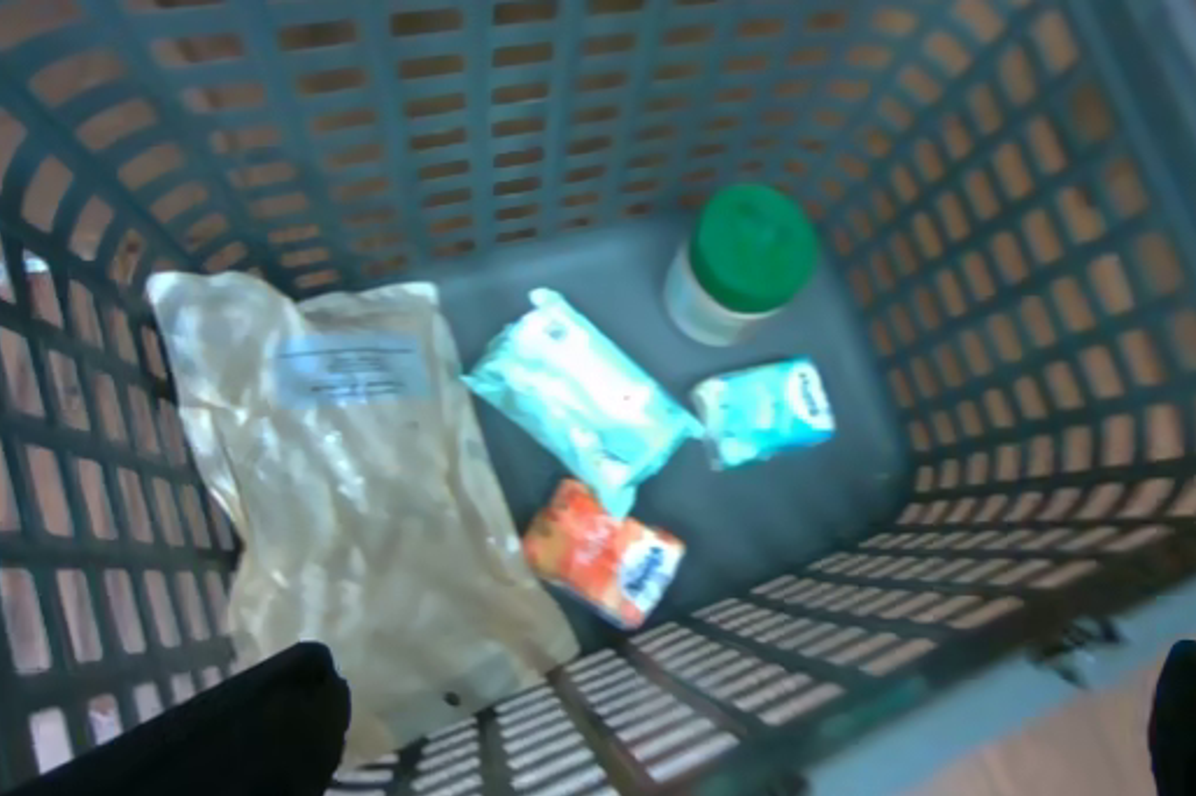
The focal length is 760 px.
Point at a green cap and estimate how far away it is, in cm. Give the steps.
Location: (752, 245)
Endpoints: (706, 292), (795, 203)
Apparent size = sqrt((795 - 706)^2 + (292 - 203)^2) = 126 px
Real size: about 7.1 cm
Depth = focal length * real size / apparent size = 760 * 7.1 / 126 = 42.8 cm
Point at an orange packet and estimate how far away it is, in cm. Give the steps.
Location: (603, 557)
Endpoints: (535, 517), (664, 591)
Apparent size = sqrt((664 - 535)^2 + (591 - 517)^2) = 149 px
Real size: about 7.8 cm
Depth = focal length * real size / apparent size = 760 * 7.8 / 149 = 39.8 cm
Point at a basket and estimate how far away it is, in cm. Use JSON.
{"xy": [1099, 468], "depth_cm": 34.6}
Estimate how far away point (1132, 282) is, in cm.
32.0
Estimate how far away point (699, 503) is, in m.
0.447
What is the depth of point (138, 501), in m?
0.251
